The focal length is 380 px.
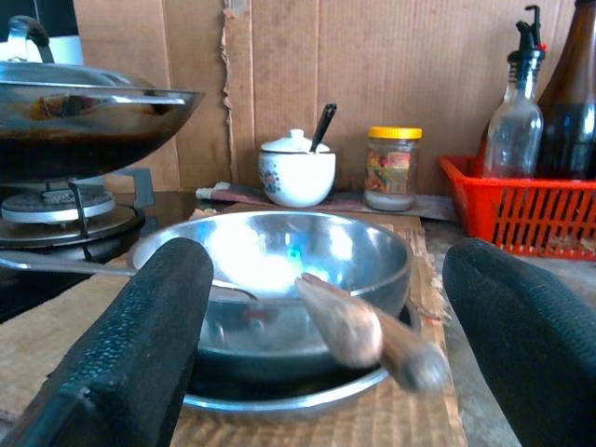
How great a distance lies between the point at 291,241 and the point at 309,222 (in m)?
0.018

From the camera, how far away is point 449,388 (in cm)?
18.4

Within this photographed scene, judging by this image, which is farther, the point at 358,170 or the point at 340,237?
the point at 358,170

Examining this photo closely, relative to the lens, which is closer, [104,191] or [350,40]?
[104,191]

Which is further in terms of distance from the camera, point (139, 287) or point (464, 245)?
point (464, 245)

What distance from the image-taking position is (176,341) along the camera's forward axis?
73 millimetres

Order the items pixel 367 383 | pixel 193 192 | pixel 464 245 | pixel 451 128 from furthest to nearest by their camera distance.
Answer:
pixel 193 192
pixel 451 128
pixel 367 383
pixel 464 245

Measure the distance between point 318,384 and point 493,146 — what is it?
344 millimetres

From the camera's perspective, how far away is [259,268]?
0.247m

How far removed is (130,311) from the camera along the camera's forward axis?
0.065 m

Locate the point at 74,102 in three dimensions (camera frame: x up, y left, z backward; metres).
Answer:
(0.096, 0.186, -0.315)

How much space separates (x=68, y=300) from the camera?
27.2cm

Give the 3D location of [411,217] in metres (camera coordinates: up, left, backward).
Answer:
(0.002, -0.153, -0.510)

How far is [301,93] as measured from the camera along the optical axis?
616mm

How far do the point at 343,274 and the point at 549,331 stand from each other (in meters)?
0.173

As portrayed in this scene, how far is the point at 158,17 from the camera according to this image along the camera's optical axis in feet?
2.142

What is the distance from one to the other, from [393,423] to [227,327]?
0.263ft

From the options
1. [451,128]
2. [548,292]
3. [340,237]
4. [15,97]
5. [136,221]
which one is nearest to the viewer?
[548,292]

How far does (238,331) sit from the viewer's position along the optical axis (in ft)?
0.486

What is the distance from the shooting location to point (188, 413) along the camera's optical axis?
0.164 metres

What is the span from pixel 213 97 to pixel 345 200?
11.79 inches

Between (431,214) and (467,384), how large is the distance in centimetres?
35.0

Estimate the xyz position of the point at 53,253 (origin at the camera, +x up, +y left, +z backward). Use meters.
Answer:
(-0.036, 0.253, -0.392)
